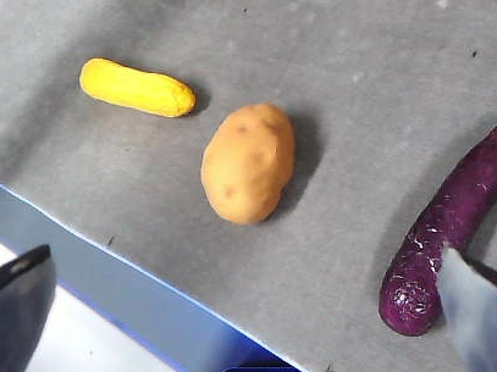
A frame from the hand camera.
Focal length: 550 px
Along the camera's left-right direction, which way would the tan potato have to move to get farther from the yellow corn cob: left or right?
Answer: Right.
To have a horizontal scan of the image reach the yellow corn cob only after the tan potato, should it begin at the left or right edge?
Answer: Right.
